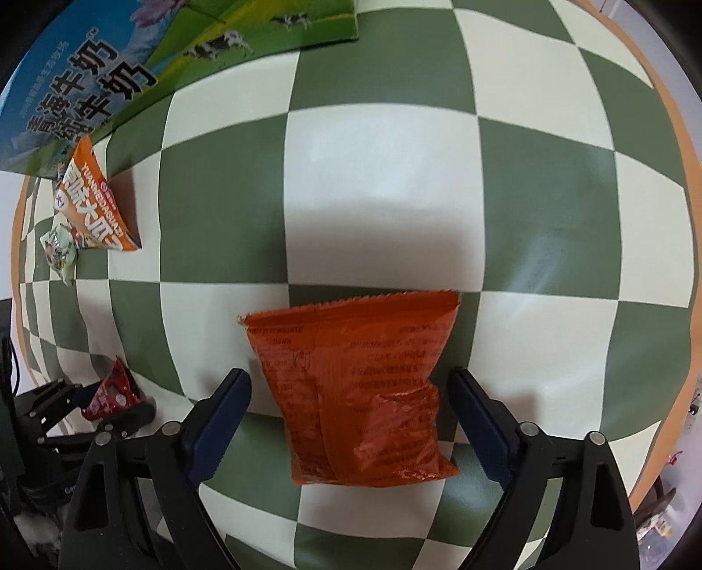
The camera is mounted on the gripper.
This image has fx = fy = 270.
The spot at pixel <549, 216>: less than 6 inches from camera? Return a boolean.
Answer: true
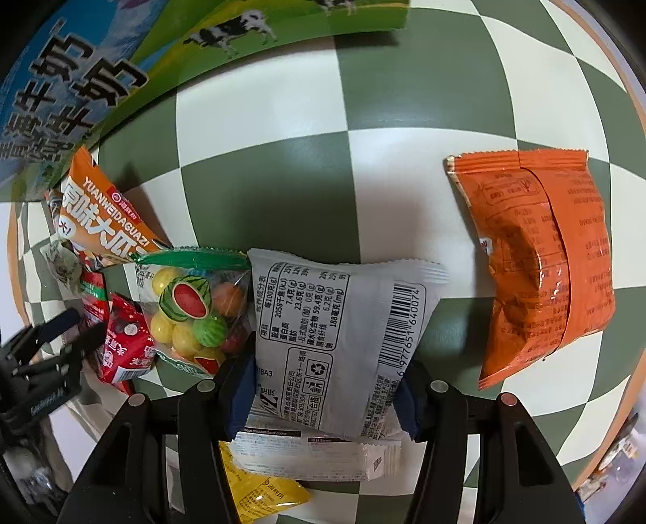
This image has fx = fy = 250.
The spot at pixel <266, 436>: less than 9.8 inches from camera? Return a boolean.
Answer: true
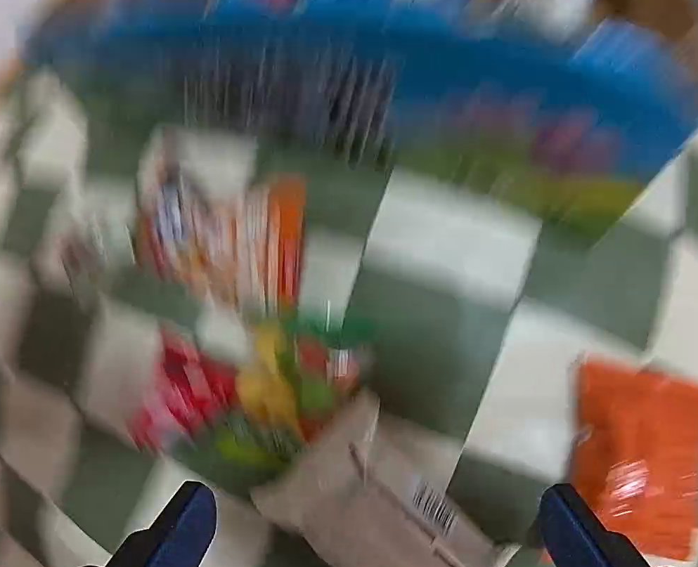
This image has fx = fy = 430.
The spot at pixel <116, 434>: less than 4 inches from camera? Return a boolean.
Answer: false
